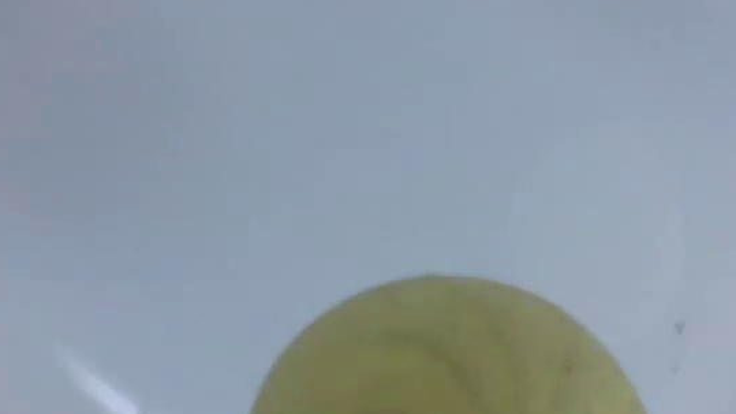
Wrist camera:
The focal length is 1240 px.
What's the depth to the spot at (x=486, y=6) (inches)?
9.5 in
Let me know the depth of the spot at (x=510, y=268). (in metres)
0.239 m
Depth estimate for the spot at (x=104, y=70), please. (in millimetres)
263 mm
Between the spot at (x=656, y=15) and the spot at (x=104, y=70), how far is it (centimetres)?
11.3 cm
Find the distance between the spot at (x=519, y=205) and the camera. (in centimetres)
23.8 cm
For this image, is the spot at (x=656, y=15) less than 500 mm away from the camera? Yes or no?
Yes
